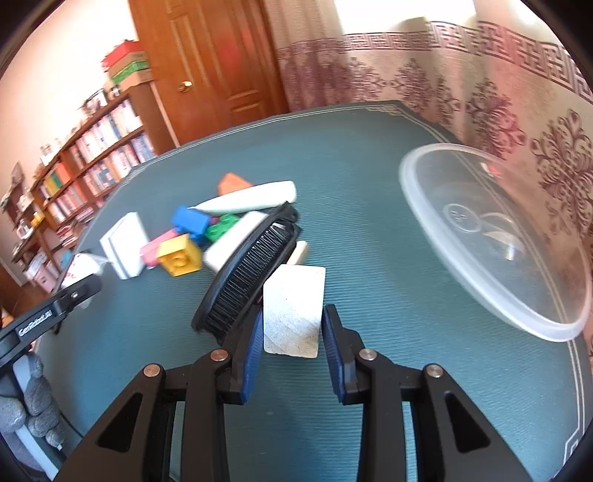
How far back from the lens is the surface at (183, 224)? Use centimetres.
18.4
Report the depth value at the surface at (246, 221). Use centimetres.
18.4
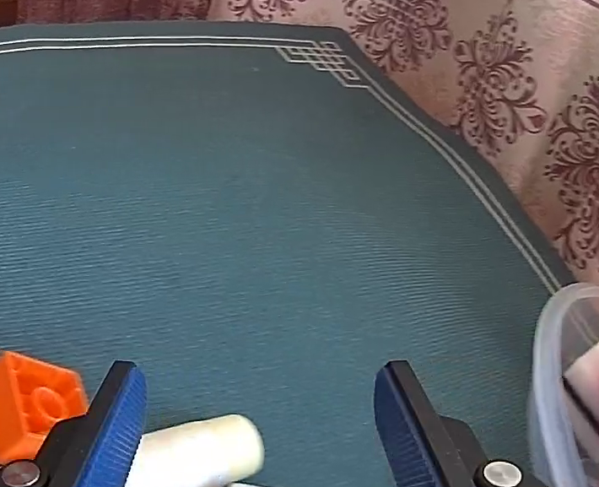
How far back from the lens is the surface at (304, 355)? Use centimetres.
21.8
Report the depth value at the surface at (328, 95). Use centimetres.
40.0
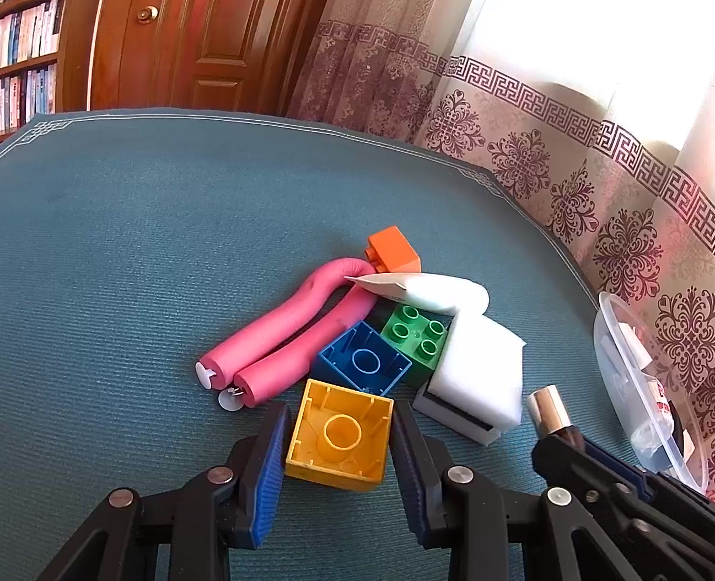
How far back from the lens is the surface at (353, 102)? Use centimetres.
69.7
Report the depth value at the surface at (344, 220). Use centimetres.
26.1
